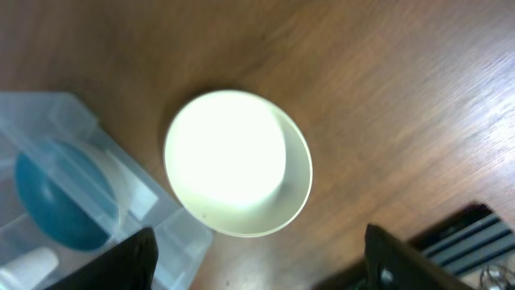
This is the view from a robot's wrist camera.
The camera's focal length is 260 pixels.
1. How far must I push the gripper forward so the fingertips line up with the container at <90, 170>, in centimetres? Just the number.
25.6
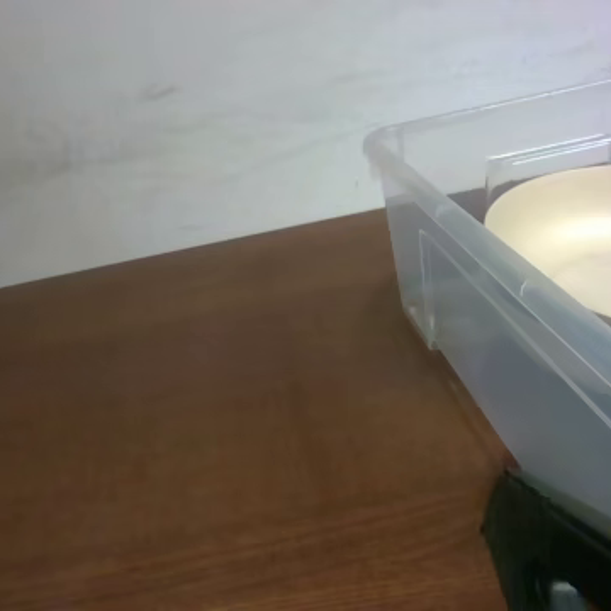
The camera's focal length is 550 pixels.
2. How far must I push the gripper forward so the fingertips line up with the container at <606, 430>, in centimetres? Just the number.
7.8
